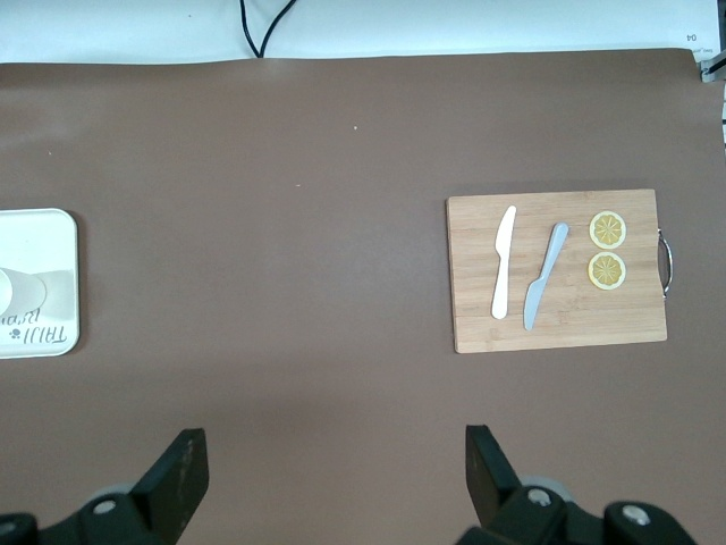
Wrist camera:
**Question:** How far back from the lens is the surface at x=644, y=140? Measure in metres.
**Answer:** Around 0.698 m.

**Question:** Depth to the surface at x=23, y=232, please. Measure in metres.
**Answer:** 0.656 m, roughly.

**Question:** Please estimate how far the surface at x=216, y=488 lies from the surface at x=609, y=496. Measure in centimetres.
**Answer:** My estimate is 59.7 cm.

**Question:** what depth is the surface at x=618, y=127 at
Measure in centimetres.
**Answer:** Roughly 69.8 cm.

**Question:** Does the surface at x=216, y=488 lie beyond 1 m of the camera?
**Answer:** nope

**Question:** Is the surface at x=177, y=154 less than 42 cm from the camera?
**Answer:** nope

